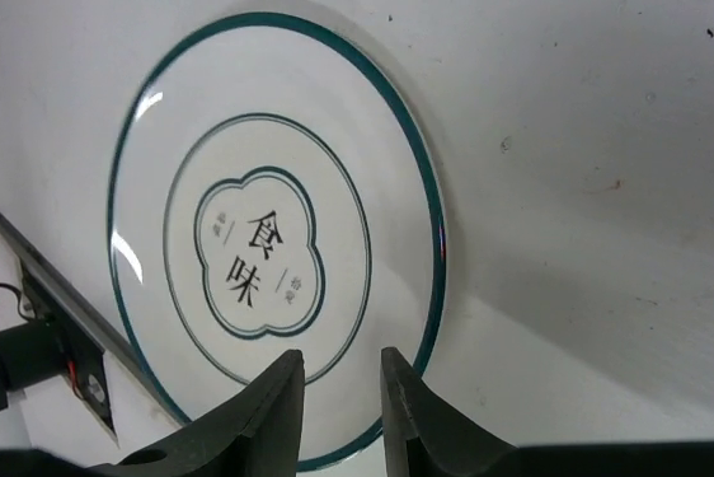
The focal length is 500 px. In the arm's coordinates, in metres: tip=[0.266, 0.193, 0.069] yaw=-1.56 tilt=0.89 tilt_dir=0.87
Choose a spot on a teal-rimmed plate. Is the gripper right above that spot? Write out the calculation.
Teal-rimmed plate: at (276, 220)
Where the gripper would land: (432, 315)
Gap right in the image ~ -0.080 m
Gap up in the image ~ 0.025 m
Image right, in the arm's axes = (cos(yaw), sin(yaw)) = (cos(-1.56), sin(-1.56)) = (0.011, -1.000)
Image up, in the arm's axes = (-sin(yaw), cos(yaw)) = (1.000, 0.011)
Move = gap right * image right + gap up * image up = -0.080 * (0.011, -1.000) + 0.025 * (1.000, 0.011) = (0.024, 0.080) m
New position = tip + move = (0.266, 0.193) + (0.024, 0.080) = (0.290, 0.273) m
Distance to move = sqrt(0.024**2 + 0.080**2) = 0.084 m
Lined up (within 0.02 m)? 0.084 >= 0.02, so no
